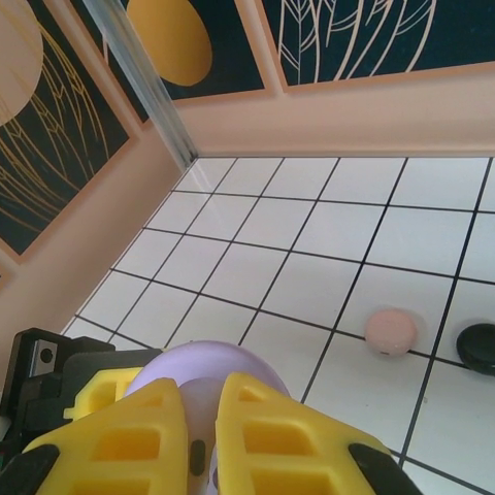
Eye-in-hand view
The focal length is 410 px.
Operator: Guess how far the tiles is from the lens.
[A] 341 mm
[B] 544 mm
Robot: B
Operator: Can I get the width of one of the tiles?
[A] 711 mm
[B] 182 mm
[C] 360 mm
[D] 92 mm
Robot: D
